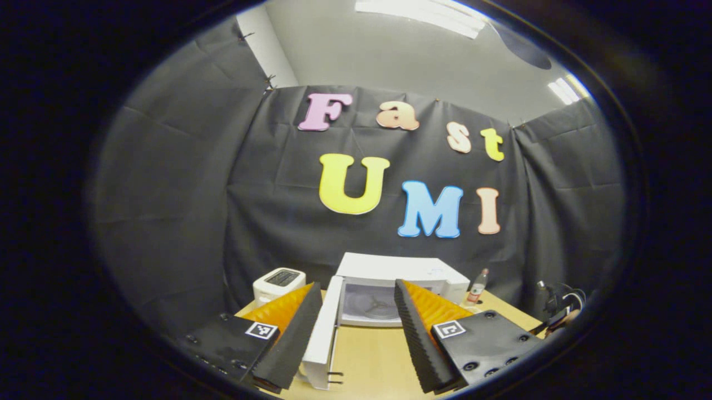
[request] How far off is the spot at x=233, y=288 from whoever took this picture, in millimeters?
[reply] 747
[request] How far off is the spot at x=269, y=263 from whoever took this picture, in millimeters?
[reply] 790
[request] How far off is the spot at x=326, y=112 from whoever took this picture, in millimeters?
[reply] 954
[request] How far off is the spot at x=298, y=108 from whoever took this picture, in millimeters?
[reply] 918
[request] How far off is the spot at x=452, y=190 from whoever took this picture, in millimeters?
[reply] 883
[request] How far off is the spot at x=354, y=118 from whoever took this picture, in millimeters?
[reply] 940
